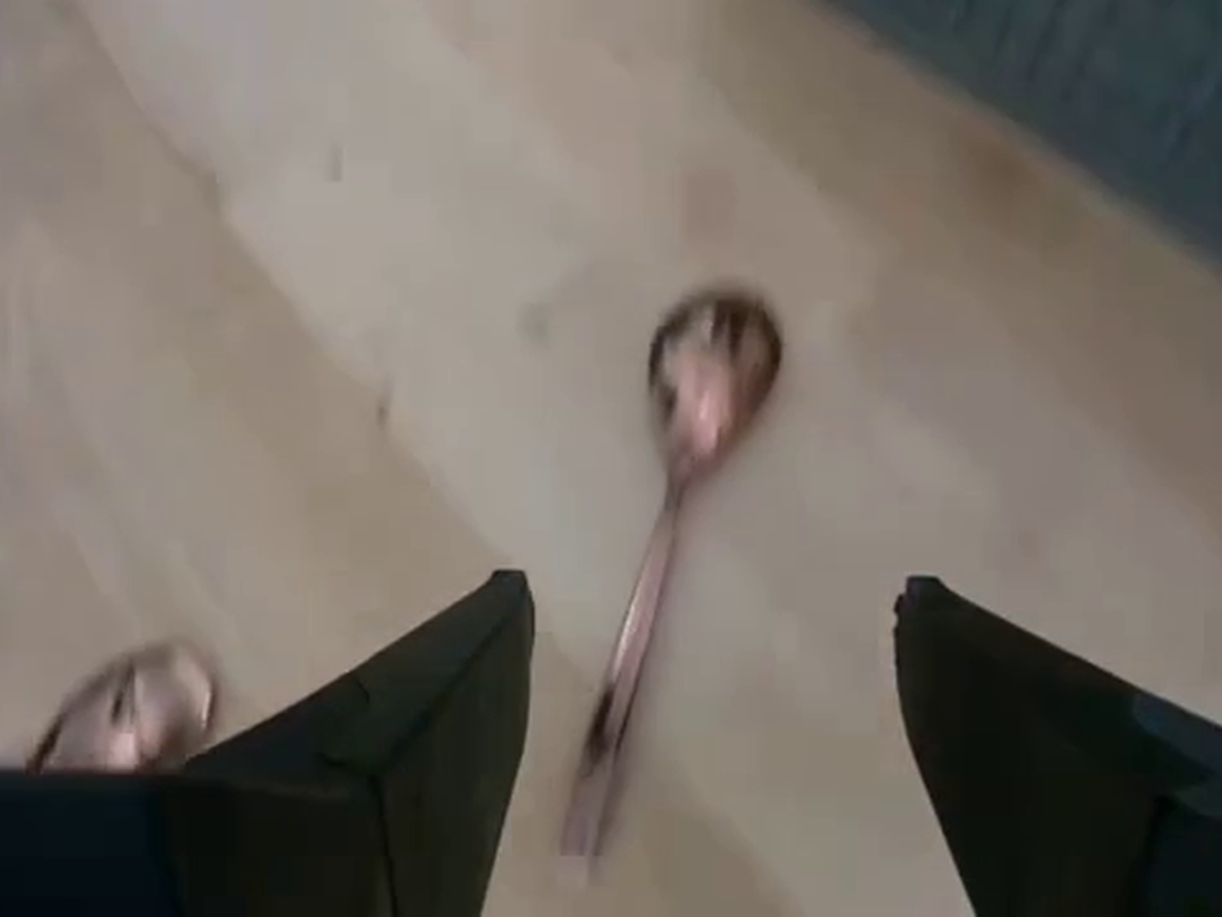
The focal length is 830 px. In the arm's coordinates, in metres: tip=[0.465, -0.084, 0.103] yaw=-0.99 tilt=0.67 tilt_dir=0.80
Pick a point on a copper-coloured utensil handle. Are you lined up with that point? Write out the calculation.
Copper-coloured utensil handle: pixel (602, 742)
Going straight down, the gripper lands at: (752, 657)
Gap right in the image ≈ -0.039 m
Gap up in the image ≈ -0.021 m
Image right, in the arm's axes = (cos(yaw), sin(yaw)) = (cos(-0.99), sin(-0.99)) = (0.549, -0.836)
Image up, in the arm's axes = (-sin(yaw), cos(yaw)) = (0.836, 0.549)
Move = gap right × image right + gap up × image up = -0.039 × (0.549, -0.836) + (-0.021) × (0.836, 0.549) = (-0.039, 0.021) m
Goal = tip + move = (0.465, -0.084) + (-0.039, 0.021) = (0.426, -0.063) m
Distance to move = √((-0.039)² + 0.021²) = 0.044 m
Lined up (within 0.02 m)? 0.044 ≥ 0.02, so no
